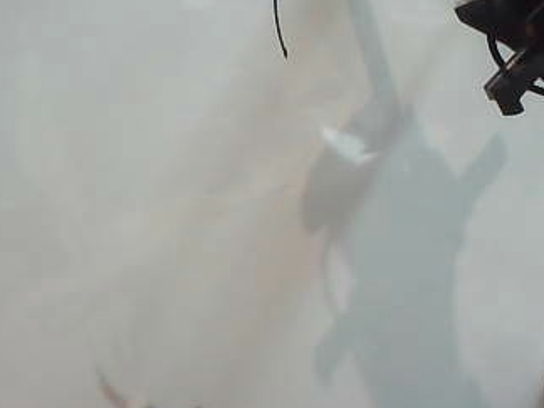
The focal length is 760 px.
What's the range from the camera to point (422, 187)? 58.5 centimeters
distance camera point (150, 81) 49.0 centimeters
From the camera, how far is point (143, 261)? 52.3 centimeters
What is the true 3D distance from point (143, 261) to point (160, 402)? 10.8 centimeters
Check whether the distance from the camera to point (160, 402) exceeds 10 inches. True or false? true
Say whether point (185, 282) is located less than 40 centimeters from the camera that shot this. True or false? false
